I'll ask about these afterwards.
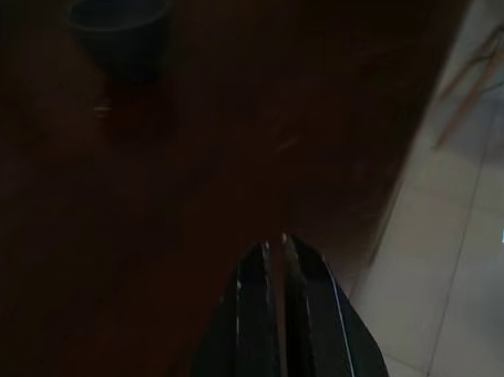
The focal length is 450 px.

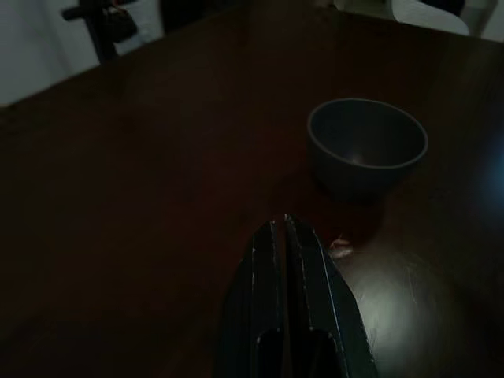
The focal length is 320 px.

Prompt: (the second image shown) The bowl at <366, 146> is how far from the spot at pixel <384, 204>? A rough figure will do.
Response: about 5 centimeters

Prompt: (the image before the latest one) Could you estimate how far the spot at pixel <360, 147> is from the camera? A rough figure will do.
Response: about 31 centimeters

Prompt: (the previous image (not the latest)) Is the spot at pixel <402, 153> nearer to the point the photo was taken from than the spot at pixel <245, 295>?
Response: no

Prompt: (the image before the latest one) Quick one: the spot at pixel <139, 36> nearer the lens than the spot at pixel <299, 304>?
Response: no

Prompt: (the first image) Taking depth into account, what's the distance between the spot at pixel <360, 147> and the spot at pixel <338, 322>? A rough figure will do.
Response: about 24 centimeters

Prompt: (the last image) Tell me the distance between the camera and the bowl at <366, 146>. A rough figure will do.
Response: about 27 centimeters

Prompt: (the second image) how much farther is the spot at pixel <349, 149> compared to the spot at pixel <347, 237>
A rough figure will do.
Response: about 4 centimeters

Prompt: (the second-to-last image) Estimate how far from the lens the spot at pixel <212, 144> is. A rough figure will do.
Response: about 31 centimeters

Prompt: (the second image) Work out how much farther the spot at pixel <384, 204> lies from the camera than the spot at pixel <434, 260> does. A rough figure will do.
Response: about 4 centimeters

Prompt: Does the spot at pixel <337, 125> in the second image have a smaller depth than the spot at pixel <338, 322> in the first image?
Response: no

